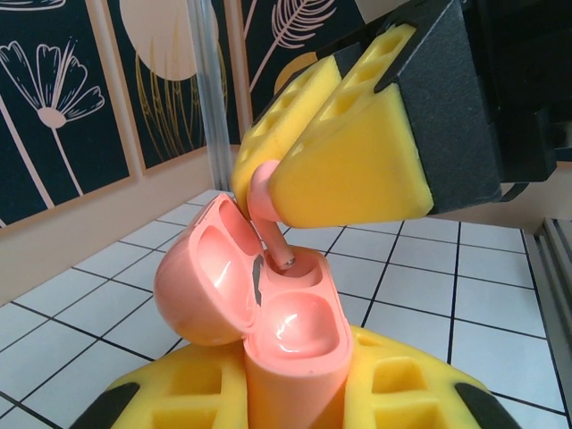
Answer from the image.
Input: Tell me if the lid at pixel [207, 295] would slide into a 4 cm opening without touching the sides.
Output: Yes
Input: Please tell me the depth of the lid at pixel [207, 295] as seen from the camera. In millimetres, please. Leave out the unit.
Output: 62
